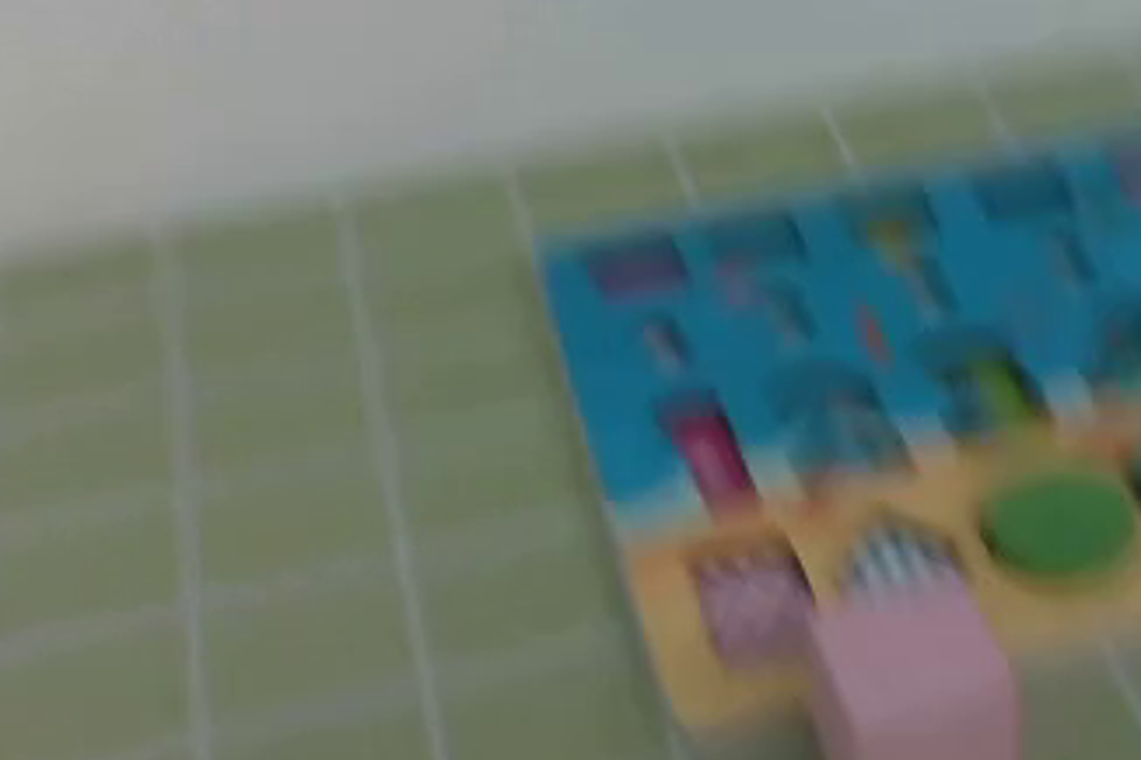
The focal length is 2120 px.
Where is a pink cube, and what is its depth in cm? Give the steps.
Position in the image: (918, 698)
Endpoints: (816, 728), (1015, 688)
Apparent size = sqrt((1015 - 816)**2 + (728 - 688)**2) = 203 px
Physical size ~ 4.2 cm
Depth = focal length * physical size / apparent size = 2120 * 4.2 / 203 = 43.9 cm
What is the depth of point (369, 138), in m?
0.657
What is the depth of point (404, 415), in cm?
56.3
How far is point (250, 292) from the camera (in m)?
0.613
